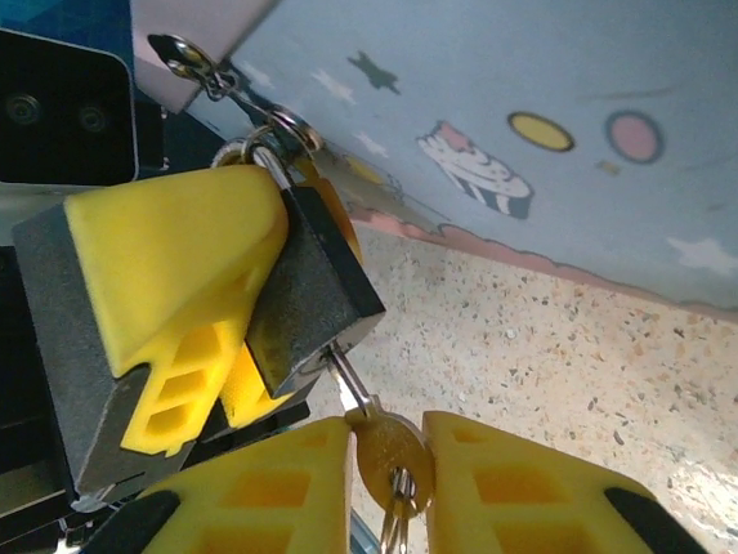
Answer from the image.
Up or down: where is the dark padlock at (311,286) in the image relative to the key at (390,448)?
Answer: Up.
Judging by the photo, is the dark padlock at (311,286) left of the gripper fingertips or right of them?
Answer: Left.
